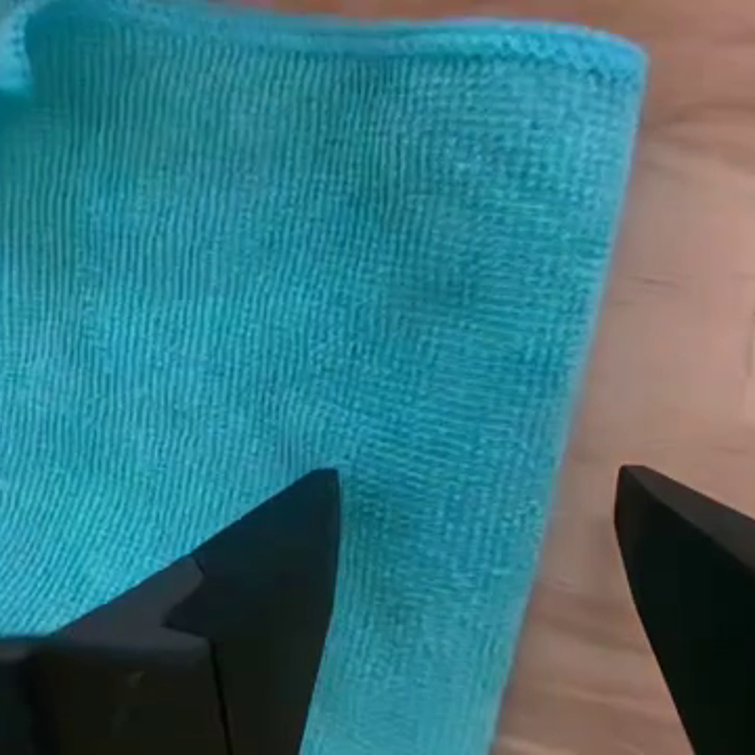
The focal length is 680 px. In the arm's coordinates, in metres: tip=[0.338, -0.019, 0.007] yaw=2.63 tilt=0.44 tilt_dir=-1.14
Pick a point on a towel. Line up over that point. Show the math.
Towel: at (275, 208)
Where the gripper would land: (497, 486)
Gap right in the image ≈ -0.043 m
Gap up in the image ≈ 0.047 m
Image right, in the arm's axes = (cos(yaw), sin(yaw)) = (cos(2.63), sin(2.63)) = (-0.872, 0.490)
Image up, in the arm's axes = (-sin(yaw), cos(yaw)) = (-0.490, -0.872)
Move = gap right × image right + gap up × image up = -0.043 × (-0.872, 0.490) + 0.047 × (-0.490, -0.872) = (0.014, -0.062) m
Goal = tip + move = (0.338, -0.019) + (0.014, -0.062) = (0.352, -0.081) m
Length of the move = √(0.014² + (-0.062)²) = 0.064 m
Lined up before the move (within 0.02 m)? 0.064 ≥ 0.02, so no
